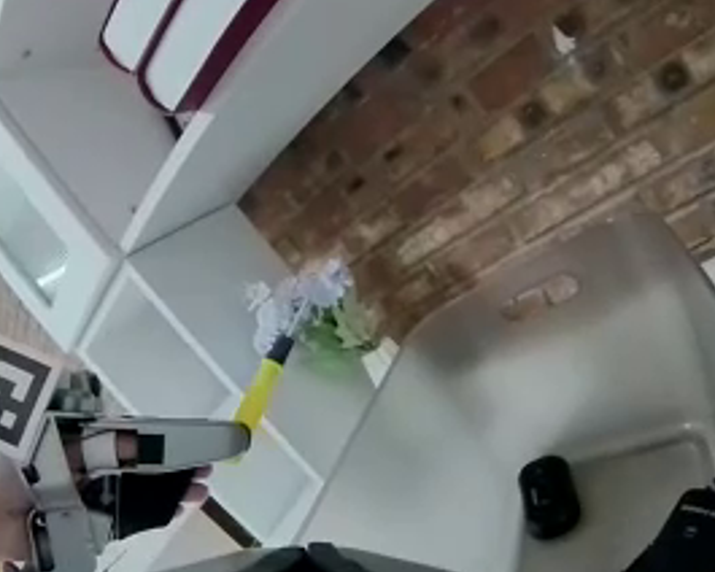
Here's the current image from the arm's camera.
Distance, the spot at pixel (52, 114) to the spot at pixel (263, 373)? Report lengths in inches. Reply in plain English. Answer: The distance from the spot at pixel (52, 114) to the spot at pixel (263, 373) is 18.5in.
Give the depth of the spot at pixel (578, 4) relative to the camera. Report lengths in inches. Reply in plain English. Answer: The depth of the spot at pixel (578, 4) is 16.6in.
From the camera, how far is the spot at pixel (206, 138)? Report lengths in inches. Reply in plain English. Answer: Relative to the camera, the spot at pixel (206, 138) sits at a depth of 13.5in.
Which of the spot at pixel (678, 352) and the spot at pixel (352, 254) is the camera farther from? Reply in plain English. Answer: Between the spot at pixel (678, 352) and the spot at pixel (352, 254), the greater distance from the camera belongs to the spot at pixel (352, 254).
In this photo, does the spot at pixel (52, 114) lie less than 30in from the point the shot was taken from? (Y/N) Answer: Y
How long would a straight line from the spot at pixel (578, 4) to the spot at pixel (678, 352) be? Report lengths in inches. Reply in plain English. Answer: A string stretched from the spot at pixel (578, 4) to the spot at pixel (678, 352) would measure 15.7in.
